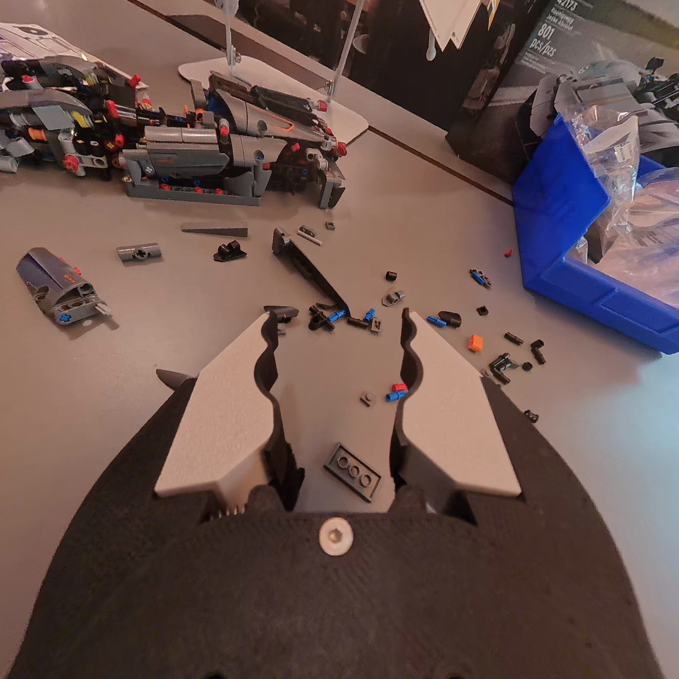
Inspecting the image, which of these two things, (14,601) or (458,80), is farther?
(458,80)

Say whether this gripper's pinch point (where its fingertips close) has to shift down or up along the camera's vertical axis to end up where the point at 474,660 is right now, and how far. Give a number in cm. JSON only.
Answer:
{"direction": "down", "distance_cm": 5.7}

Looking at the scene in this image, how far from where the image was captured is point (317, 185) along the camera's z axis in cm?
31.1

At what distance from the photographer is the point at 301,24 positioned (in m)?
1.526

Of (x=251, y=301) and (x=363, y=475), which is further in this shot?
(x=251, y=301)

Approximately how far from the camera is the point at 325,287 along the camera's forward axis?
0.223 meters

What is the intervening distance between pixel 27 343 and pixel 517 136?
2.006 feet

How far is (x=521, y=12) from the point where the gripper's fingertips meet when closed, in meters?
0.528

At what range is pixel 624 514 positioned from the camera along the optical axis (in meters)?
0.196

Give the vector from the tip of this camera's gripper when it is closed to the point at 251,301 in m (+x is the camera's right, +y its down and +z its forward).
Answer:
(-0.063, -0.012, 0.052)

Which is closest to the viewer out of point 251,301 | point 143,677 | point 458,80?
point 143,677

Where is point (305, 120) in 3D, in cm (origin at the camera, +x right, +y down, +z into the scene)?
(-3.1, -19.9, 25.9)

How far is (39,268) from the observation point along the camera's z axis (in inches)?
6.39

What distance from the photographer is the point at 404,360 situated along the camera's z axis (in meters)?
0.109

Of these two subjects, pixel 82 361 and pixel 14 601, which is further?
pixel 82 361

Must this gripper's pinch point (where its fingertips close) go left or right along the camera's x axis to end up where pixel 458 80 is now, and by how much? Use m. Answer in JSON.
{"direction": "right", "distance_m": 0.343}

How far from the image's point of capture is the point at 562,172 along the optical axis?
326 mm

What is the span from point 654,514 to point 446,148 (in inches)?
21.15

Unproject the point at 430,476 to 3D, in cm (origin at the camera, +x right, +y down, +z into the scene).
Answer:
(2.1, 3.2, 6.7)

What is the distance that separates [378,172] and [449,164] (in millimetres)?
163

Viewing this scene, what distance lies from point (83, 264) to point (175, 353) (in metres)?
0.088

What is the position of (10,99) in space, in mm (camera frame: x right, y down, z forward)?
(-210, -153, 181)

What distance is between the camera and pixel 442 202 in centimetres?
37.4

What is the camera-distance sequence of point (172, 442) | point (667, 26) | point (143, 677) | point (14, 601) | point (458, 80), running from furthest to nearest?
point (458, 80) > point (667, 26) > point (14, 601) > point (172, 442) > point (143, 677)

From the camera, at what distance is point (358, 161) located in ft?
1.218

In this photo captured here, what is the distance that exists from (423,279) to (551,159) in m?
0.270
